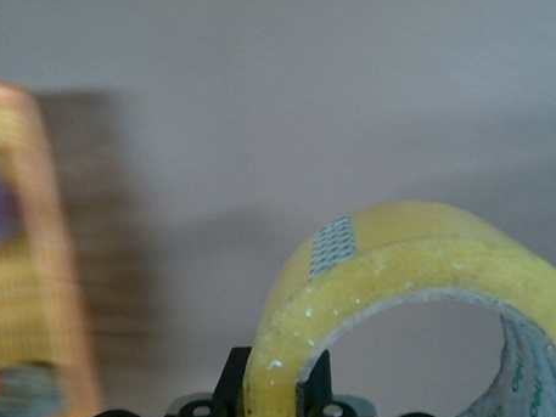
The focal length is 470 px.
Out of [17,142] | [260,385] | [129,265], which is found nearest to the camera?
[260,385]

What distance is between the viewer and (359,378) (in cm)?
35.6

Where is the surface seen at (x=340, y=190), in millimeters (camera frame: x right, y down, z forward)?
(45, -13, 335)

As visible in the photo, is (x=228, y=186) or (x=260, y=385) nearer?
(x=260, y=385)

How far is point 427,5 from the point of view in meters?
0.315

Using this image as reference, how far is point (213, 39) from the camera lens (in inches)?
12.69

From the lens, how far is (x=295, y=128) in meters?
0.330

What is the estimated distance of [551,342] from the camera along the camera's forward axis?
4.64 inches

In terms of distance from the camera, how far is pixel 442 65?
0.320m

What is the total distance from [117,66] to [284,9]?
11.9cm

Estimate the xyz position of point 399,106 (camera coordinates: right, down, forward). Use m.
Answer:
(0.085, -0.071, 0.325)

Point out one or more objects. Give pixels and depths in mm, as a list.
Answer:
- tape (431,252): 118 mm

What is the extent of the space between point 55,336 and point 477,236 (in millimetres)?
320

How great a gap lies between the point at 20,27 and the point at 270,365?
1.004 ft

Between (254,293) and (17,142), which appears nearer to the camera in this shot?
(17,142)

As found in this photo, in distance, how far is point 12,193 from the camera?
31.9 centimetres

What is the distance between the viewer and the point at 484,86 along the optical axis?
0.321 meters

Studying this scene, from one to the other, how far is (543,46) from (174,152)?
0.873ft
